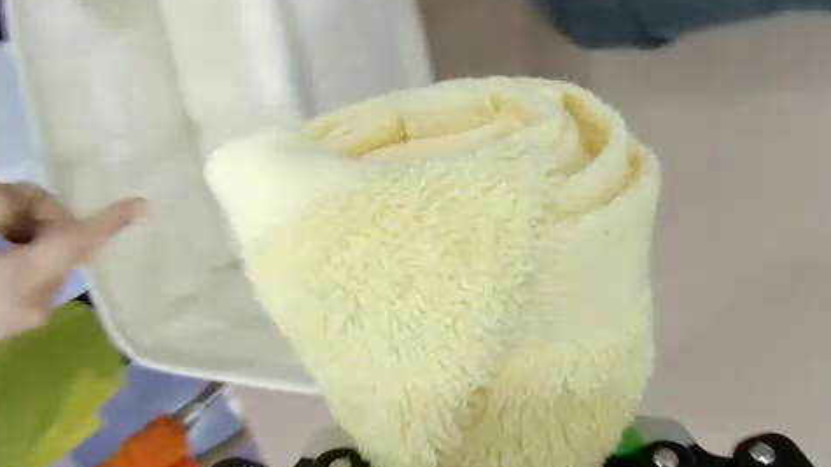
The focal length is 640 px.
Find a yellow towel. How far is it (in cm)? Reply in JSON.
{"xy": [445, 235], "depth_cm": 9.9}
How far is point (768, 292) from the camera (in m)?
0.372
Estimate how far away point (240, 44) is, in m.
0.420
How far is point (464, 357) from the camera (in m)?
0.101
